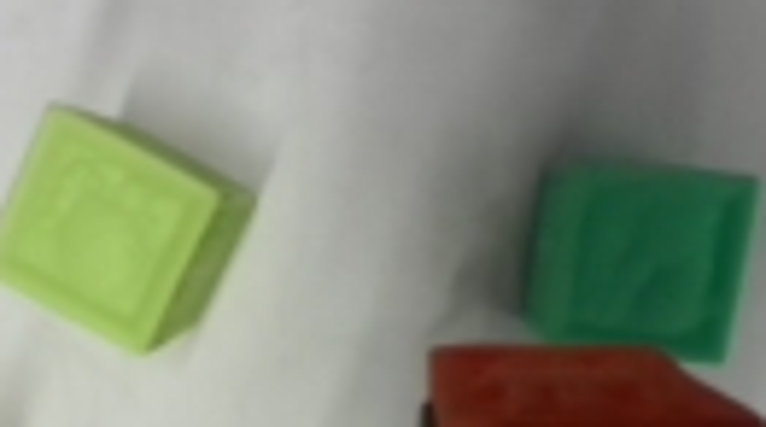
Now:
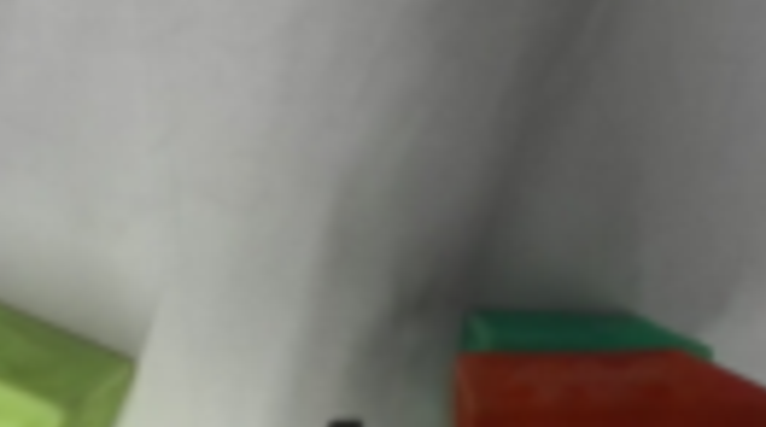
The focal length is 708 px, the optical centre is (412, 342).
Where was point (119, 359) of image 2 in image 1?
[245, 189]
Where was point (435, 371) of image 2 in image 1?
[513, 222]
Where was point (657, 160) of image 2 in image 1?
[722, 46]
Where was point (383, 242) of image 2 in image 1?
[477, 103]
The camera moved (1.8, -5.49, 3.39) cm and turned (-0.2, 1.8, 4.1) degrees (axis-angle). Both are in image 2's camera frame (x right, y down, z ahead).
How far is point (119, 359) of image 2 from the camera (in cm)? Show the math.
Same point in image 1: (245, 189)
Lens distortion: small
Corrected for the turn = (245, 189) rotated by (0.2, -1.8, -4.1) degrees = (210, 198)
Disparity in y = 198 - 359 = -161 px
Pixels from centre = 198 - 342 = -144 px
Depth = (focal length × move down - pixels from centre × move ahead) / disparity = (708 × (-5.49) - (-144) × 3.39) / (-161) = (-3886.92 - (-488.16)) / (-161) = -3398.76 / (-161) = 21.1 cm
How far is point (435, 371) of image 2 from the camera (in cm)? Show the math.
Same point in image 1: (513, 222)
Lens distortion: small
Corrected for the turn = (513, 222) rotated by (0.2, -1.8, -4.1) degrees = (482, 214)
Disparity in y = 214 - 371 = -157 px
Pixels from centre = 214 - 342 = -128 px
Depth = (focal length × move down - pixels from centre × move ahead) / disparity = (708 × (-5.49) - (-128) × 3.39) / (-157) = (-3886.92 - (-433.92)) / (-157) = -3453 / (-157) = 22.0 cm
